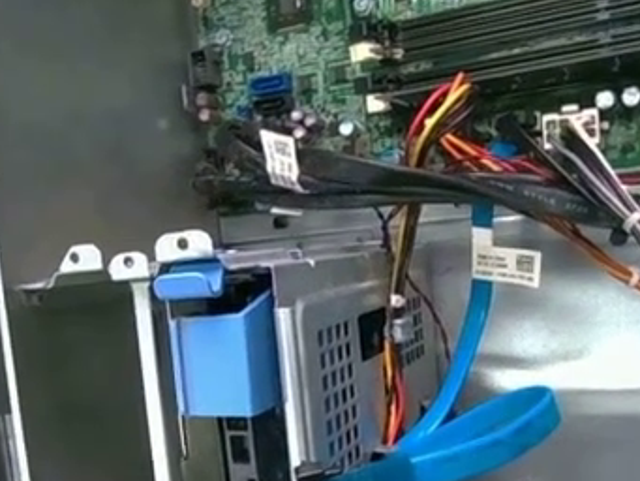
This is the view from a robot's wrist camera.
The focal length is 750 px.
Operator: does point x=605, y=10 sit closer to the lens than point x=336, y=401 does
Write 1 for yes and 0 for no.
Robot: 0
Operator: does point x=460, y=376 sit closer to the lens than point x=312, y=337 does
Write 1 for yes and 0 for no.
Robot: 0
Operator: does point x=181, y=123 sit closer to the lens than point x=503, y=134 does
Write 1 for yes and 0 for no.
Robot: 0
Operator: Report the depth value at point x=513, y=27. (Unit: meters)
Robot: 0.287
Operator: What's the straight distance from point x=503, y=134 over to point x=605, y=10 in meters?
Robot: 0.061
Operator: How far is it from point x=336, y=401 over to point x=312, y=337 in meters?
Robot: 0.026
Operator: How far is point x=460, y=376 away from point x=513, y=27 in meters?
Robot: 0.131
